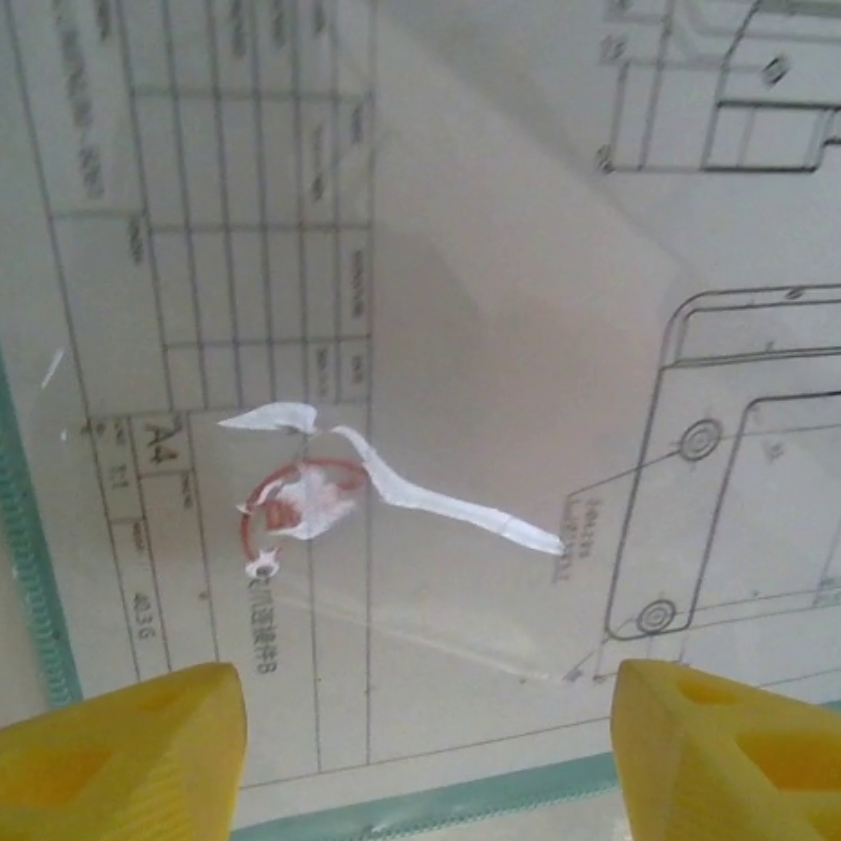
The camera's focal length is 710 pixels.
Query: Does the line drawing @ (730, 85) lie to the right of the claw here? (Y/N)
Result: Y
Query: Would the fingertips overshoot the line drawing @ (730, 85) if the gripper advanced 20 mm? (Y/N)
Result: N
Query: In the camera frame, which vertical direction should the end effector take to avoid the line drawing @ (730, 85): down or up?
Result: down
